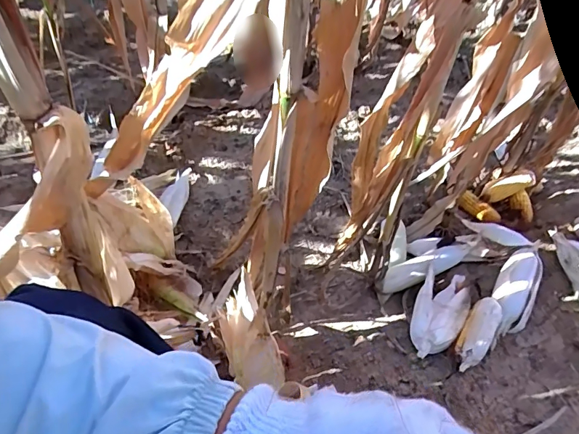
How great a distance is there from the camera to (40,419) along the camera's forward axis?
220 millimetres

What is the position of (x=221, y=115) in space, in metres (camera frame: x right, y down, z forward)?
(-0.182, -0.273, 1.143)

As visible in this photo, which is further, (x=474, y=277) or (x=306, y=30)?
(x=474, y=277)

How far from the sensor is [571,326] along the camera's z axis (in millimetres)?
977

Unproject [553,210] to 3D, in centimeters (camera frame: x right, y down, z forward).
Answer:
(78.8, -1.8, 126.9)

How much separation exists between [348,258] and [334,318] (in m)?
0.19

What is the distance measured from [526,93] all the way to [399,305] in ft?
1.65

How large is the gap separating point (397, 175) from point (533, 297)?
0.46 m

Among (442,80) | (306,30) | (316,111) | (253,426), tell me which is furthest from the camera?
(442,80)

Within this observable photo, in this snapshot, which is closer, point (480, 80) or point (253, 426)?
point (253, 426)

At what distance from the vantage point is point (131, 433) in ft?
0.70

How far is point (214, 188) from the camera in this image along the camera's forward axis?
1.09 metres

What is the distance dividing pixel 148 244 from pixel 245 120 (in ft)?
1.69

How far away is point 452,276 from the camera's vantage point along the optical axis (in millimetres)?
968

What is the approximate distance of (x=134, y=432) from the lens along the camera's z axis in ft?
0.71

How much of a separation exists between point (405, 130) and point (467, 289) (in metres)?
0.45

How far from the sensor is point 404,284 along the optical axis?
0.97 metres

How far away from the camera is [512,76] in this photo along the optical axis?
0.86 metres

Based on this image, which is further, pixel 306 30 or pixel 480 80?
pixel 480 80

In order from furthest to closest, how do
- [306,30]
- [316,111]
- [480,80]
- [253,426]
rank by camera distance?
[480,80], [316,111], [306,30], [253,426]

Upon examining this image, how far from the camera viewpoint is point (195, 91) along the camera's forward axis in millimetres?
1044

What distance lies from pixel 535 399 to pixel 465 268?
313 millimetres

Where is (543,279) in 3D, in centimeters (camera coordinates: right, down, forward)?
(59.8, 14.8, 99.9)
